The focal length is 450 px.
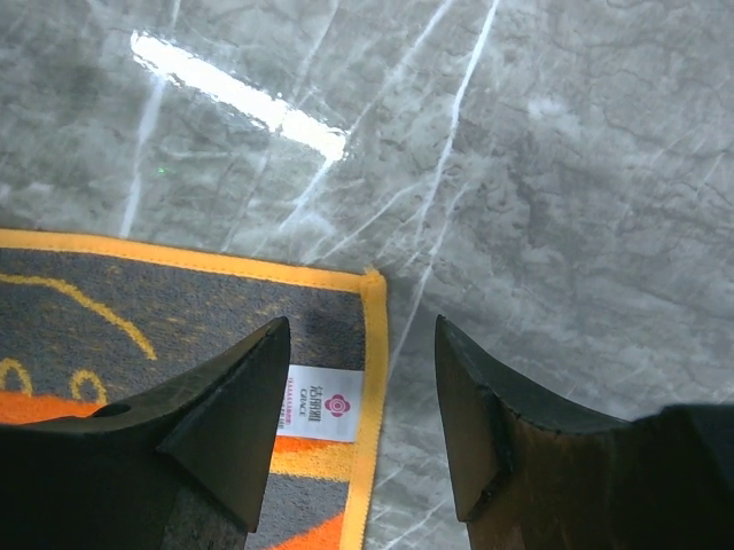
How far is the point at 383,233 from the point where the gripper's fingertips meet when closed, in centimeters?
3.4

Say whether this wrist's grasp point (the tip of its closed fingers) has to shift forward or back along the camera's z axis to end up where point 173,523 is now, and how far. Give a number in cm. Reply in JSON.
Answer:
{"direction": "back", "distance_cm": 8.0}

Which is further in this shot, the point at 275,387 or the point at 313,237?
the point at 313,237

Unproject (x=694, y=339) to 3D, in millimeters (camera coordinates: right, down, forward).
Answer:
(115, 24, 161)

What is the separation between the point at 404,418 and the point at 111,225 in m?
0.130

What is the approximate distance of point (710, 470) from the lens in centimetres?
3.1

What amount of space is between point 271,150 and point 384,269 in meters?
0.057

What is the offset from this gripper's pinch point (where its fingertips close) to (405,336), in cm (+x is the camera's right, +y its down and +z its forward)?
(1.6, 0.5, 1.7)

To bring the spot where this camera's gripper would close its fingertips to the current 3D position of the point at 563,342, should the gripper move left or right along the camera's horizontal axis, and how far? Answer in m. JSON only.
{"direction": "right", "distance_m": 0.074}

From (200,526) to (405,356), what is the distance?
10.0 centimetres

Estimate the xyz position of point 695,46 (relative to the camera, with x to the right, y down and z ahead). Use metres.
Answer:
(0.100, -0.071, 0.139)

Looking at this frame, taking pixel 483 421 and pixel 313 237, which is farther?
pixel 313 237

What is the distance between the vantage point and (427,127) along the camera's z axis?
14.9 centimetres

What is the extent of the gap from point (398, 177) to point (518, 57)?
53mm

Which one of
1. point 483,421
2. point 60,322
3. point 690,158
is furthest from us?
point 60,322

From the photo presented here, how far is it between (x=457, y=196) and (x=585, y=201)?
0.043m

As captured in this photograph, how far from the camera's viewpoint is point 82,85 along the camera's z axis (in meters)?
0.151

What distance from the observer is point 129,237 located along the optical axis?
0.163 m

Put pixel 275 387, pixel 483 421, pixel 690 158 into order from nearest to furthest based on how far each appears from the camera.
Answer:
pixel 483 421, pixel 275 387, pixel 690 158

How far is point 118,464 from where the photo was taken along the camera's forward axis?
5.2 cm

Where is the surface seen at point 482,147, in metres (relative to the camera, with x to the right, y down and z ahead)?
(0.035, -0.042, 0.149)

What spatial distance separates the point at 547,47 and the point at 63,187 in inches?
6.77

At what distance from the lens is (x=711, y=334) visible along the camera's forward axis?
0.525 feet

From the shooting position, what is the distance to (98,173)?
0.518 feet

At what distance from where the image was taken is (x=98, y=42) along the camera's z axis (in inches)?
5.82

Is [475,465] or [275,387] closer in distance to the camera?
[475,465]

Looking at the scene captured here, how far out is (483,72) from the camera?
144 mm
